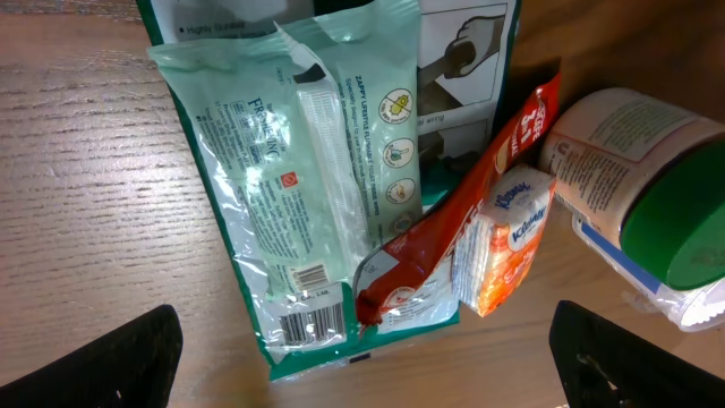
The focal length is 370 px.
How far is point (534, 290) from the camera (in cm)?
29.4
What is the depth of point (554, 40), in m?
0.168
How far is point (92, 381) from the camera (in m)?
0.067
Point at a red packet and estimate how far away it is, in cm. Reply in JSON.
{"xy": [399, 266], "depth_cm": 14.2}
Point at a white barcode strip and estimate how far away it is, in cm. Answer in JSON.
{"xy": [313, 326], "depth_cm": 21.8}
